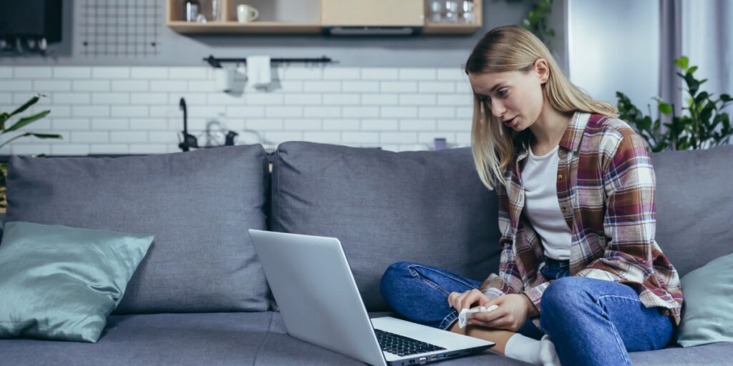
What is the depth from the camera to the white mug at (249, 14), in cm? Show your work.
Opposite edges: (236, 13), (259, 13)
True size parallel to the image plane ≈ 14.6 cm
Apparent size = 259 − 236 = 23 px
Focal length ≈ 670 px
Distance from the camera = focal length × true size / apparent size = 670 × 14.6 / 23 = 425.3 cm
